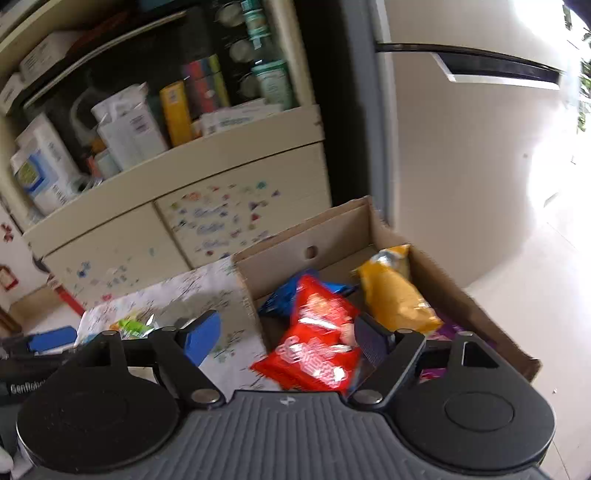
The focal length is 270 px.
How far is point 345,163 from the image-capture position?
1.669 ft

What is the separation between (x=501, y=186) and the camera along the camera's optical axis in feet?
1.346

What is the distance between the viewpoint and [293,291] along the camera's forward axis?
0.301 metres

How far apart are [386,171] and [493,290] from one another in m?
0.528

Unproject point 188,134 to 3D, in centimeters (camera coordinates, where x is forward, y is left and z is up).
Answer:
(35.7, 14.3, 17.2)

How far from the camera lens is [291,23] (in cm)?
27.7

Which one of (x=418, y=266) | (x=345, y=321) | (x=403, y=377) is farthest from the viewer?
(x=418, y=266)

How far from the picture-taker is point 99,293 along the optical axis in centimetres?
43.7

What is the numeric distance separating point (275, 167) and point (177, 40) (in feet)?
0.869

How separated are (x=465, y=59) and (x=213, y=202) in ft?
1.419

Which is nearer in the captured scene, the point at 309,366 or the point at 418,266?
the point at 309,366

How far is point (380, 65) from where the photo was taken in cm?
26.6

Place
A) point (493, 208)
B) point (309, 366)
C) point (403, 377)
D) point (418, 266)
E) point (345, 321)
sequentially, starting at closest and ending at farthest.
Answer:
point (403, 377) → point (309, 366) → point (345, 321) → point (418, 266) → point (493, 208)

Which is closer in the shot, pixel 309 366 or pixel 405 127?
pixel 309 366

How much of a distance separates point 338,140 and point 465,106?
0.846ft

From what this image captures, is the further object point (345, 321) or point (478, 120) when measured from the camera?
point (478, 120)

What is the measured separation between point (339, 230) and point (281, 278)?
9.8 centimetres

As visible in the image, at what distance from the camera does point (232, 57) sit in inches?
13.52

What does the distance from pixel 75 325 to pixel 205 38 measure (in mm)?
1081

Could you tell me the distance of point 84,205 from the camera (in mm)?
334

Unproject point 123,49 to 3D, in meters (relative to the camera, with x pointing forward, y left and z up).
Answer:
(0.282, 0.256, 0.317)

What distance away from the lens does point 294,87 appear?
356mm

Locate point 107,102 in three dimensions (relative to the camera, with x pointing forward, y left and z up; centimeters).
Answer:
(26.2, 23.4, 19.5)
